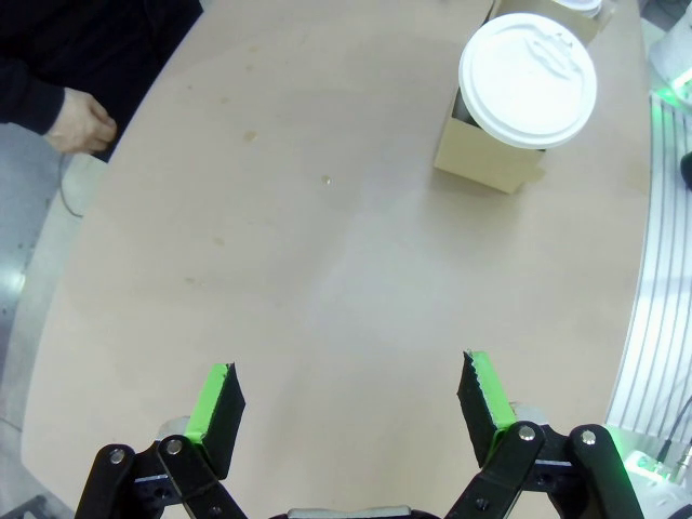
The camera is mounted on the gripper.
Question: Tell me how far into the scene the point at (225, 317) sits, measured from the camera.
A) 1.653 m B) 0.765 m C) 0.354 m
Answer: C)

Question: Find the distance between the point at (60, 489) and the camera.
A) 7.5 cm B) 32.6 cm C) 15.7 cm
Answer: B)

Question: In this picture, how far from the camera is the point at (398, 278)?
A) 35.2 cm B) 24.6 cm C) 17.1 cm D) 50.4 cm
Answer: A)

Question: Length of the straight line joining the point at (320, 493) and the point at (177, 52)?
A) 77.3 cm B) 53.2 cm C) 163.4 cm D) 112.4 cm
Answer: B)

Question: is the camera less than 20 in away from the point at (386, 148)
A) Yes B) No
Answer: A)

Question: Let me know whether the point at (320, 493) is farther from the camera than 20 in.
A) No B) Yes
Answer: A)

